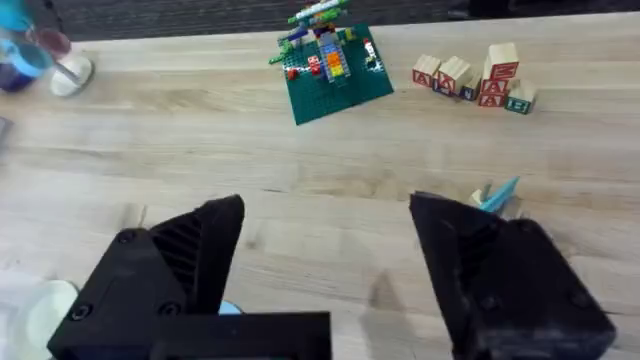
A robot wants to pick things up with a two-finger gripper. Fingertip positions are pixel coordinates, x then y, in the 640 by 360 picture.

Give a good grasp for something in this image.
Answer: [[472, 68], [526, 74]]

